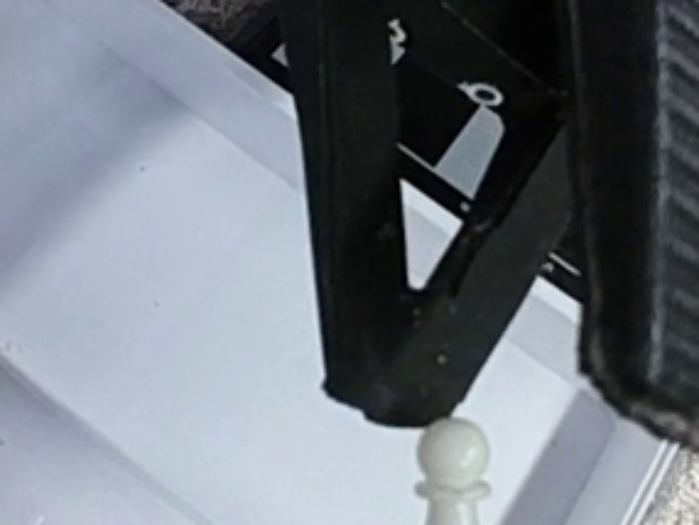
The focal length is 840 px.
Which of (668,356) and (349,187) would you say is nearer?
(668,356)

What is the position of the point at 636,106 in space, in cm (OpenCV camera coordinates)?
(2.1, -1.1, 6.0)

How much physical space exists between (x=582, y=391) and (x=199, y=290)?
0.123m

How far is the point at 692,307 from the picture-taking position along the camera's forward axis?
60 mm

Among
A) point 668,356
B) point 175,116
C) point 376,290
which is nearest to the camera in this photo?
point 668,356

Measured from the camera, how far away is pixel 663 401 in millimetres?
60

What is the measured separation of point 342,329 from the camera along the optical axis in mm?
100

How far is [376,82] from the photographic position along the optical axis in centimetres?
10.8

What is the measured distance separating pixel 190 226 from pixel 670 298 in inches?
8.28

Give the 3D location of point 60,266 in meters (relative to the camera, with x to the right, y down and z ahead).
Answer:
(-0.087, 0.002, 0.244)

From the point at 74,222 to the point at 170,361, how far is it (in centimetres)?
5.2

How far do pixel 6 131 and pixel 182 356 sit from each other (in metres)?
0.093

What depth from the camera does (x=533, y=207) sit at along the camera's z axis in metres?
0.117

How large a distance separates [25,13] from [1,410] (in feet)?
0.439

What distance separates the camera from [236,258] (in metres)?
0.256

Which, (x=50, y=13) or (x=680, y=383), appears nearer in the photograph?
(x=680, y=383)

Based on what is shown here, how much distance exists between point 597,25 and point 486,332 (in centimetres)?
5.6

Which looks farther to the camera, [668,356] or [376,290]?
[376,290]

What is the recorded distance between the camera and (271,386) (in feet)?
0.802

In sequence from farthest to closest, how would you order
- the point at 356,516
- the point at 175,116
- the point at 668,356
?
1. the point at 175,116
2. the point at 356,516
3. the point at 668,356

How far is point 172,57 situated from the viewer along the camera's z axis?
249mm

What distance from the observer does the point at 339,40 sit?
10.6 cm

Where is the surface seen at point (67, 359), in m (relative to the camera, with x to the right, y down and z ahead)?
(-0.082, 0.029, 0.235)
